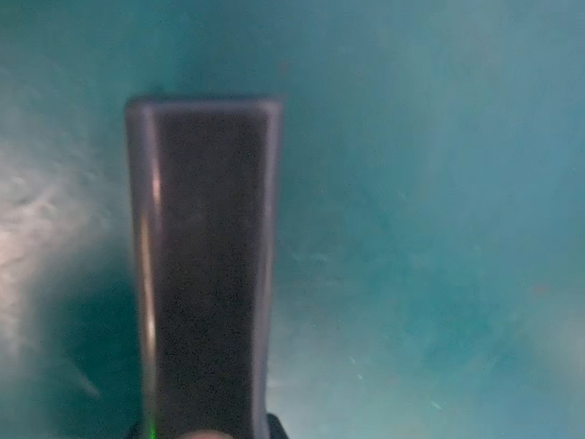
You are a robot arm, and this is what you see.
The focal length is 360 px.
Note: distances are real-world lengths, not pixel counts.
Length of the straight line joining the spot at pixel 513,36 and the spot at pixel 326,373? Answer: 9.4 cm
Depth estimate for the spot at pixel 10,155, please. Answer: 5.8 cm
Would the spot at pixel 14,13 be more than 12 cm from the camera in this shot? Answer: nope
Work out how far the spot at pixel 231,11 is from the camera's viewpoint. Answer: 7.1 cm
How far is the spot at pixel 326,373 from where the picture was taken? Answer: 10.9 cm
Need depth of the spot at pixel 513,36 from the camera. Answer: 10.3 cm
